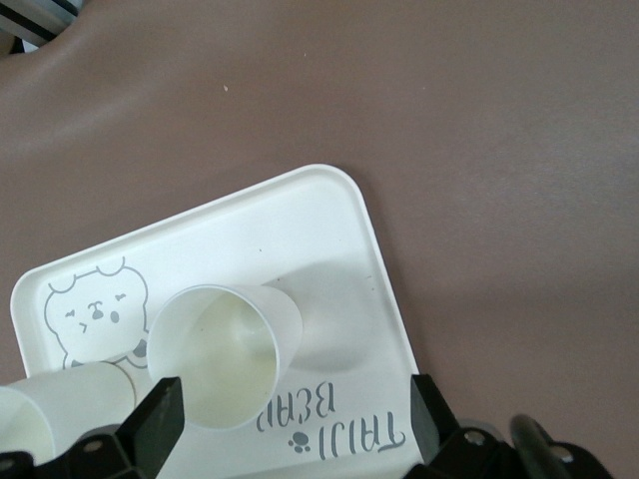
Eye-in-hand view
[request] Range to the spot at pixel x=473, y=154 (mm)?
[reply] 254 mm.
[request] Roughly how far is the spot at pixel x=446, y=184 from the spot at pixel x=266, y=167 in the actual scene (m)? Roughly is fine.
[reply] 0.13 m.
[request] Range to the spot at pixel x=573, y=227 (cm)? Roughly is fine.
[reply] 24 cm.
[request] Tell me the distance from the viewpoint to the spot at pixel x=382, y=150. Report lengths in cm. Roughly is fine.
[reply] 27 cm.
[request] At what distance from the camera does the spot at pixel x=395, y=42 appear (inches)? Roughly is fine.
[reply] 10 in.
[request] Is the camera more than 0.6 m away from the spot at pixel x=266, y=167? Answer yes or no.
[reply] No.
